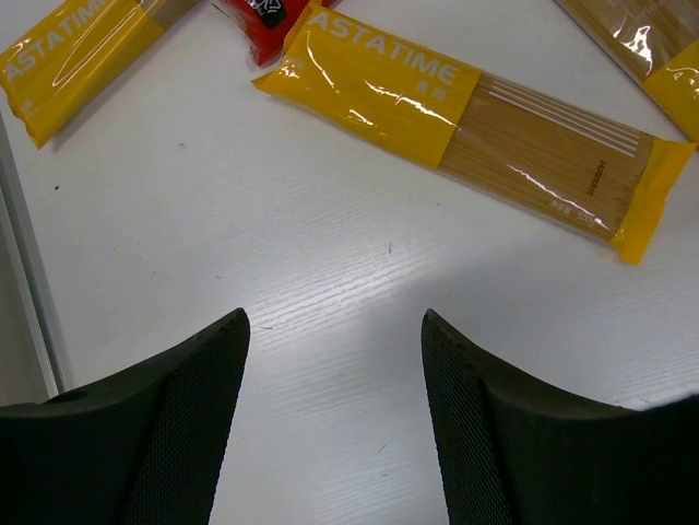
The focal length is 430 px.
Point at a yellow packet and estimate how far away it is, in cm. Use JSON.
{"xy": [576, 166], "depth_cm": 29.1}
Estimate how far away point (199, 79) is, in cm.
36.0
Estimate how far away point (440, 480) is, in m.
0.318
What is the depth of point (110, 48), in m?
0.348
